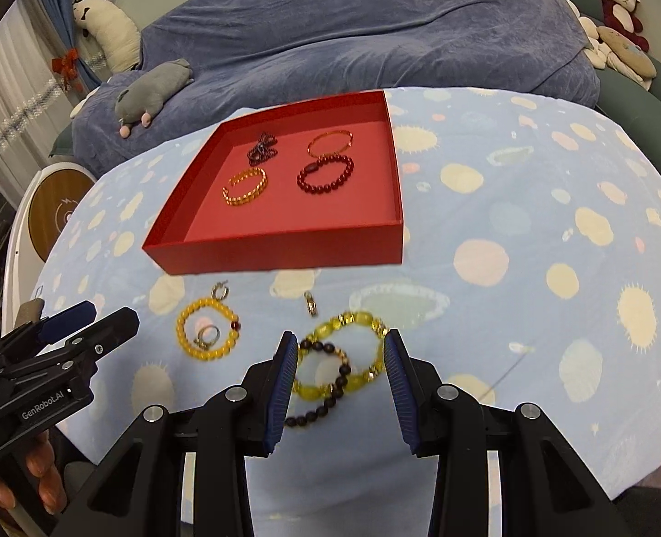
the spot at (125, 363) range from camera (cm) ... 22.7
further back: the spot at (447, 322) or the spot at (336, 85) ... spot at (336, 85)
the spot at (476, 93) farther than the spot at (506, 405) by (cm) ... 22.6
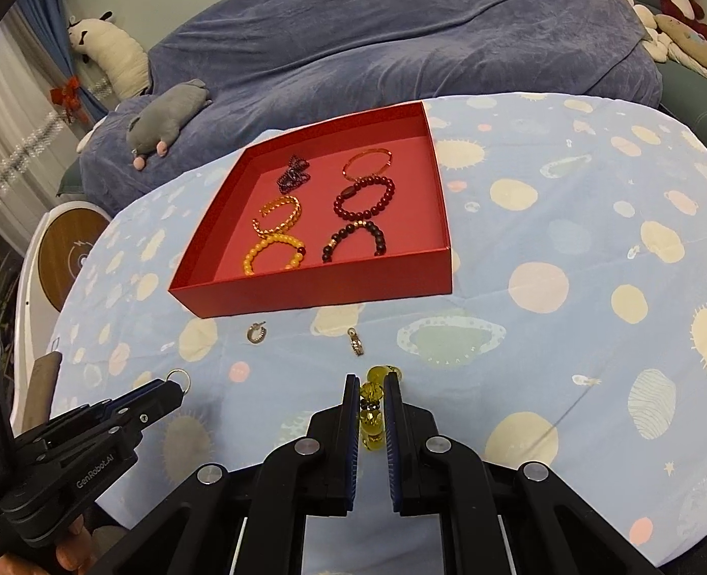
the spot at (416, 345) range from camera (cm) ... 20.9
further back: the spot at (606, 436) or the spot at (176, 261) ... spot at (176, 261)
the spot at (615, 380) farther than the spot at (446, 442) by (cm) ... 6.9
